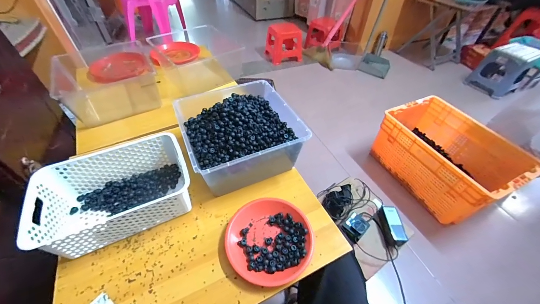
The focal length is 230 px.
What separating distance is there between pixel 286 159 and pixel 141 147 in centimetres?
38.4

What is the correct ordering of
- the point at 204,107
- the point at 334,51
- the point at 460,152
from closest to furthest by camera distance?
the point at 204,107
the point at 460,152
the point at 334,51

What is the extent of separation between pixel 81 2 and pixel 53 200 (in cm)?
234.3

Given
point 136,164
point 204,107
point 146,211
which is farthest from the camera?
point 204,107

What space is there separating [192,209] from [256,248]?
197mm

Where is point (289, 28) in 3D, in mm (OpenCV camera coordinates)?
(185, -1188, 2208)

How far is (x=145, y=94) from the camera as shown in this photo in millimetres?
967

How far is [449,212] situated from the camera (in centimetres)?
107.9

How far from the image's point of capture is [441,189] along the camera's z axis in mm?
1065

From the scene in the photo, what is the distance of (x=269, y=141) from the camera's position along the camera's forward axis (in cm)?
63.0

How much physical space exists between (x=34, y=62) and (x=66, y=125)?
886 millimetres

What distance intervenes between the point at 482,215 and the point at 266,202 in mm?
1227

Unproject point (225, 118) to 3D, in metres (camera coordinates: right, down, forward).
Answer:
(-0.121, -0.089, 0.618)

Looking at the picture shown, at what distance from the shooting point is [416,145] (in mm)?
1090

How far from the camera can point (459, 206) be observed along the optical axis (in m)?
1.026

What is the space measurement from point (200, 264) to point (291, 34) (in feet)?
7.251

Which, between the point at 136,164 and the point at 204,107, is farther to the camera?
the point at 204,107

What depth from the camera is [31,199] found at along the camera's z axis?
479mm

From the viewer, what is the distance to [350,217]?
0.835m

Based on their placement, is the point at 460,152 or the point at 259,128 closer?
the point at 259,128

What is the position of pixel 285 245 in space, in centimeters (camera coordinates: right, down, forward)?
(3.5, 21.2, 52.4)

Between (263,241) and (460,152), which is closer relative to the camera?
(263,241)

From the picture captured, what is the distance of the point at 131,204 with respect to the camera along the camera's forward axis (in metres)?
0.585
